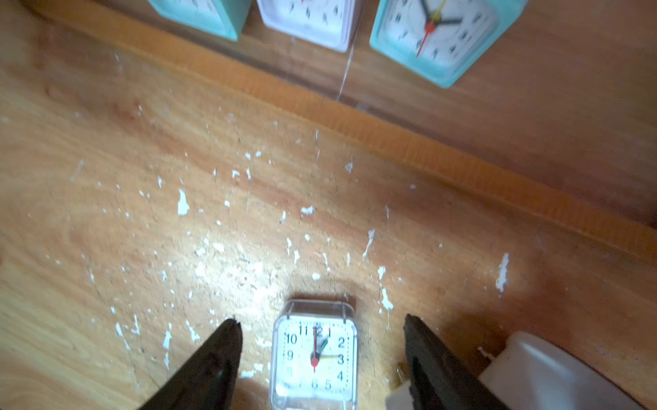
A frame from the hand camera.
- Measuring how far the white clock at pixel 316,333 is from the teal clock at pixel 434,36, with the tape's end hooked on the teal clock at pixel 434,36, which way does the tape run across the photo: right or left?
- Left
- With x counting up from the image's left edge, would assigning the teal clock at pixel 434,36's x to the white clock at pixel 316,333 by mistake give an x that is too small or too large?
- Too large
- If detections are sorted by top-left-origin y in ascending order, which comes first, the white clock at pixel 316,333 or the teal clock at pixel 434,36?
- The teal clock
